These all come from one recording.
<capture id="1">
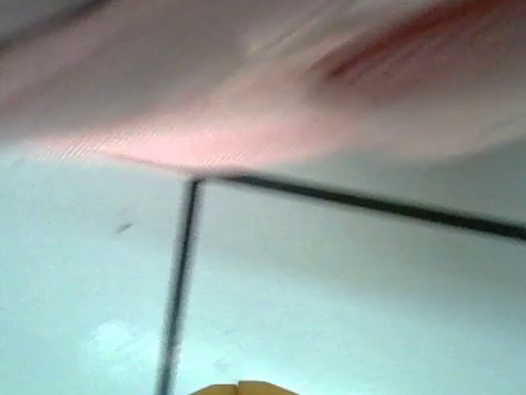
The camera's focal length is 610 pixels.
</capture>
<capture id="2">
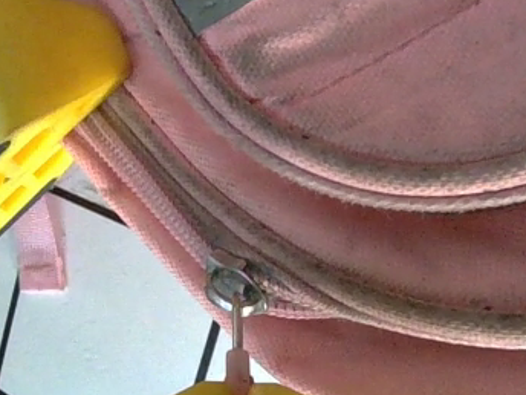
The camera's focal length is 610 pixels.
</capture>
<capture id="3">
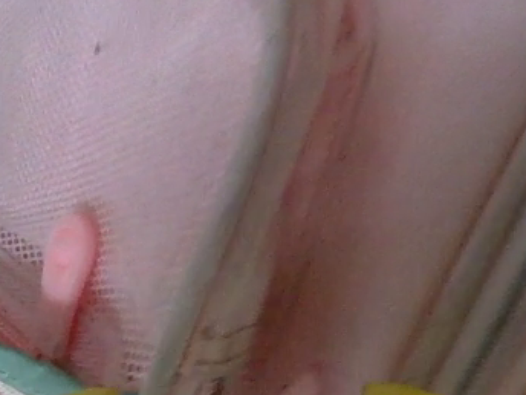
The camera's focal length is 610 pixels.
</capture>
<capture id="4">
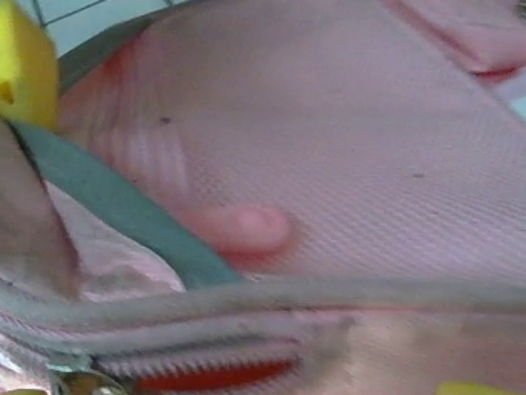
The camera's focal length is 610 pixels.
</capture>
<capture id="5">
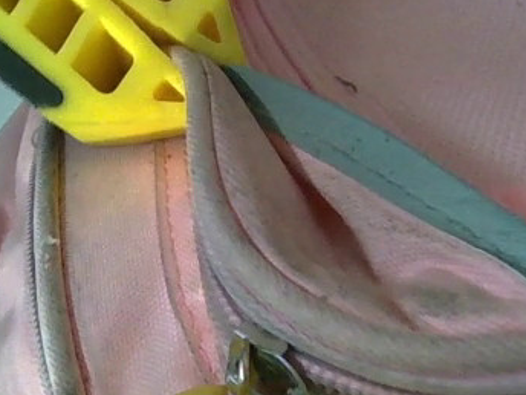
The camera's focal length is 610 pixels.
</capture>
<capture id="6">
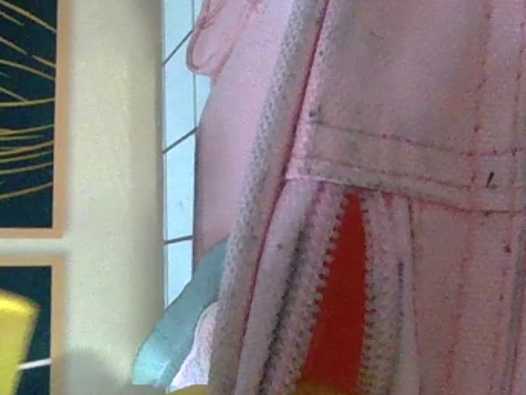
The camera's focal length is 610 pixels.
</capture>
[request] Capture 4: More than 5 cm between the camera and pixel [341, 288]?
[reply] yes
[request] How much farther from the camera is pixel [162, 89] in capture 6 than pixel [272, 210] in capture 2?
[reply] 54.5 cm
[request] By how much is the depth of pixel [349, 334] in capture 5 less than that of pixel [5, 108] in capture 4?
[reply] 7.0 cm
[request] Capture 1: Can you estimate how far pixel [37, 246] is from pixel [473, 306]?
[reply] roughly 11.5 cm
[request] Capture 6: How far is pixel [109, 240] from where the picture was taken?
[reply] roughly 70.8 cm
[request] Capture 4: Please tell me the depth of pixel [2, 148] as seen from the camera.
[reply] roughly 13.4 cm
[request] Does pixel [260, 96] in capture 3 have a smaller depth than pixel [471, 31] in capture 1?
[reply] yes
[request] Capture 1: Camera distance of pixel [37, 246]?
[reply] roughly 16.6 cm
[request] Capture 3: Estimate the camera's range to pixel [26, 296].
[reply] roughly 13.9 cm
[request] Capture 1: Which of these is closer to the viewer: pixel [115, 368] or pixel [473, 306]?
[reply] pixel [473, 306]
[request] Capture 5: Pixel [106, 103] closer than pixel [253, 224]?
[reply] no
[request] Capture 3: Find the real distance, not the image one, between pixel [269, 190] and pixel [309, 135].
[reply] roughly 1.2 cm
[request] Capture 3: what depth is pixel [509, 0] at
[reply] roughly 9.9 cm
